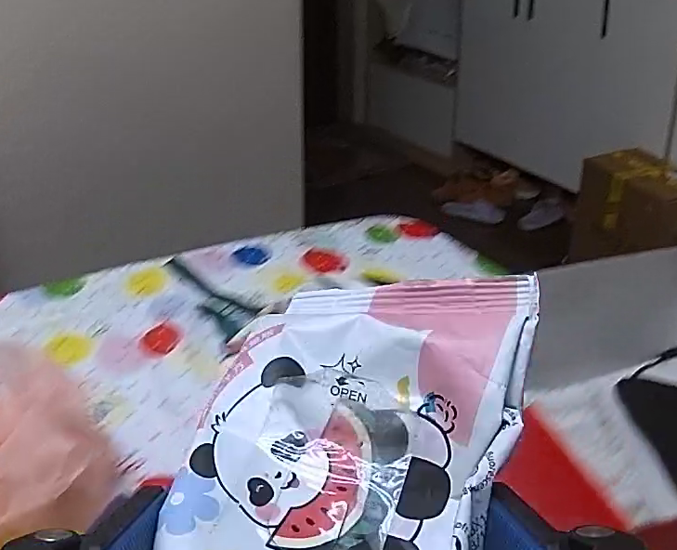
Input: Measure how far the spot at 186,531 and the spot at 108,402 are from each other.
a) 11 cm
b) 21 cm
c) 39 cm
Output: c
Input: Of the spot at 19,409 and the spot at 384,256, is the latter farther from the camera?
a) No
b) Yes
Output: b
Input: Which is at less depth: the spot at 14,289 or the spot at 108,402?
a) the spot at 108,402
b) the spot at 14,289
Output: a
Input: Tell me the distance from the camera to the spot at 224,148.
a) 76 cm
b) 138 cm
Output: b
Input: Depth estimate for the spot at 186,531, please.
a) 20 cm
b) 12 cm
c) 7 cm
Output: b
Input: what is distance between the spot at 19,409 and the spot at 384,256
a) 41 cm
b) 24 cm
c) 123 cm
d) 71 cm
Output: a
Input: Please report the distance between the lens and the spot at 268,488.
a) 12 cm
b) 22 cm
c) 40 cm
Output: a
